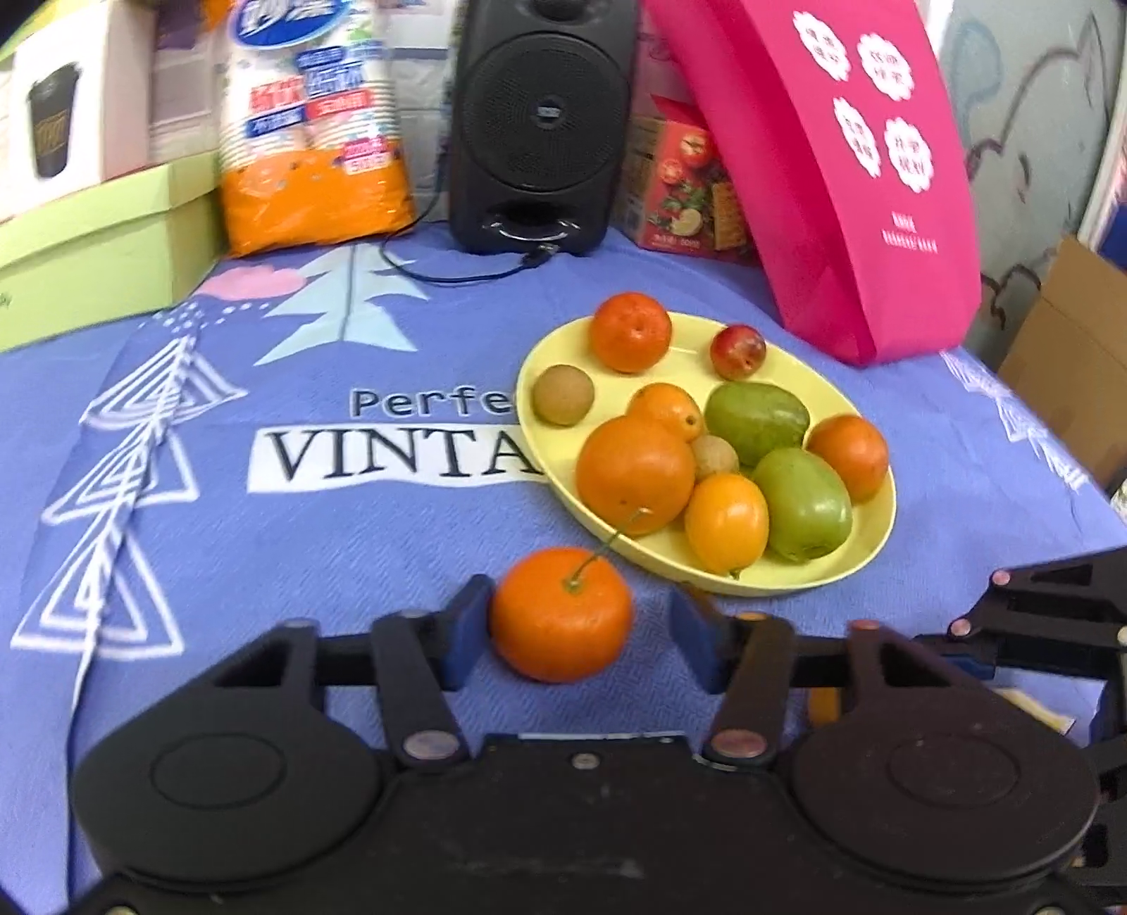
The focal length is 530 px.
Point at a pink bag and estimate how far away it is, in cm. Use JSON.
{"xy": [837, 162], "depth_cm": 29.8}
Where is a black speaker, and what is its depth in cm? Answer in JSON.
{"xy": [538, 119], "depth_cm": 29.8}
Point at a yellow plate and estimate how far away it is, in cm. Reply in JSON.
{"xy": [550, 351], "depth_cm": 24.8}
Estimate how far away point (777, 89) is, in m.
0.28
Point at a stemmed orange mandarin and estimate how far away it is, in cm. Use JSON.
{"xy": [561, 614], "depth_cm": 13.4}
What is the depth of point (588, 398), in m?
0.23
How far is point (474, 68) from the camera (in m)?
0.27
